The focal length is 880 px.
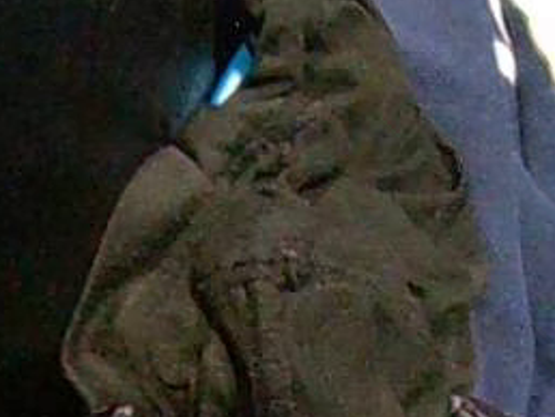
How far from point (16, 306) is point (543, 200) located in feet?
0.42

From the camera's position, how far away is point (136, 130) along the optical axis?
0.563 feet

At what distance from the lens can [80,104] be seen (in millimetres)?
147

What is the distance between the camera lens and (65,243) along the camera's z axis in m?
0.15

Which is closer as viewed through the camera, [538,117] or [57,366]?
[57,366]

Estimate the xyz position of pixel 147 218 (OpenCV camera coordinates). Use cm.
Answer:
(-2.4, 0.2, 15.9)

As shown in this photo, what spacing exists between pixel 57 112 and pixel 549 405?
0.12 meters

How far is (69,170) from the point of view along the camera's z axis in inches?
5.73

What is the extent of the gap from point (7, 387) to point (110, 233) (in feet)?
0.13

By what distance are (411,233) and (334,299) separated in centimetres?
5.5

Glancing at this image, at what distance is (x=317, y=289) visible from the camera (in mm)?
130

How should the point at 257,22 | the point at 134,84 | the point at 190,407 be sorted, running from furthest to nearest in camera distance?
the point at 257,22 → the point at 134,84 → the point at 190,407

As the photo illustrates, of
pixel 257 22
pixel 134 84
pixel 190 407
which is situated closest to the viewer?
pixel 190 407

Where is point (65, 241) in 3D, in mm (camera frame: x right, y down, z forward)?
(-36, 6, 146)

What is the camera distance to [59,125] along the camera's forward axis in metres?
0.14

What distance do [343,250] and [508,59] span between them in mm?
104

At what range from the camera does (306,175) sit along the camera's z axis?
0.609ft

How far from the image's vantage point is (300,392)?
0.12 metres

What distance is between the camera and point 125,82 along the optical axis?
16.5 cm

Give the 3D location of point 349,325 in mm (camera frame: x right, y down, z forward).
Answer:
(10, 17, 127)

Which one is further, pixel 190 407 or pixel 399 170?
pixel 399 170

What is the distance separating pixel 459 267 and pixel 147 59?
7.6 centimetres

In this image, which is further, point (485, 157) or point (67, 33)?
point (485, 157)
